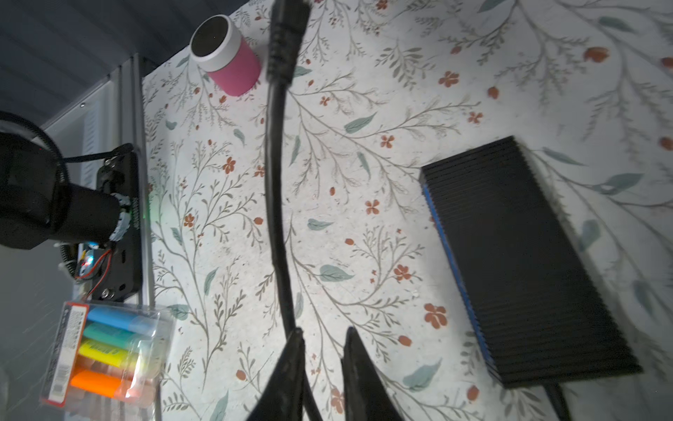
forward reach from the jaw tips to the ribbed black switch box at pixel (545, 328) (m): 0.029
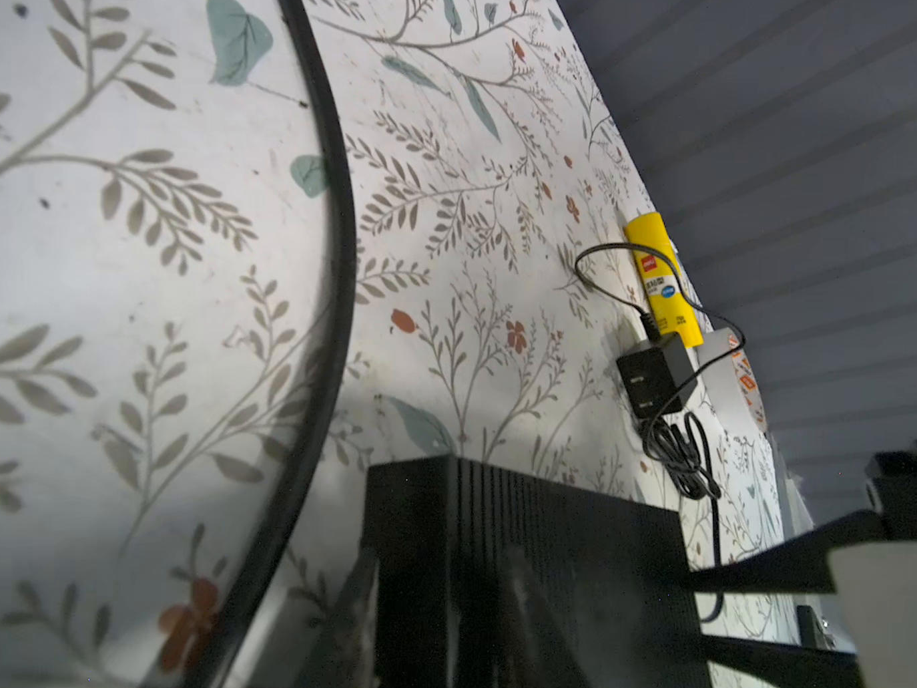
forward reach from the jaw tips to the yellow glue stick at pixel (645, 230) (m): 0.263
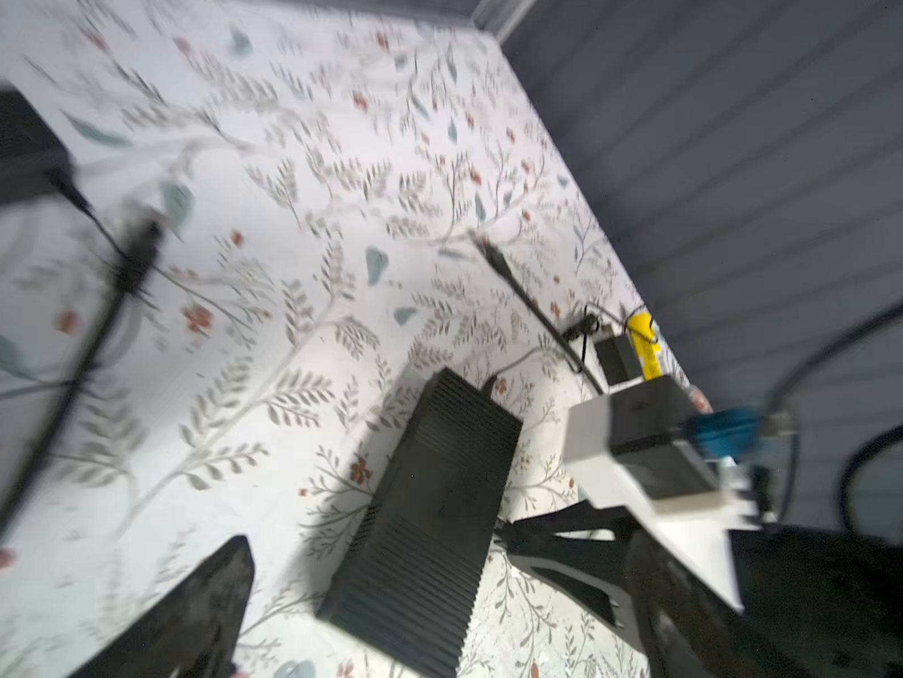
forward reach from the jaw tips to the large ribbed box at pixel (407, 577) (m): 0.055
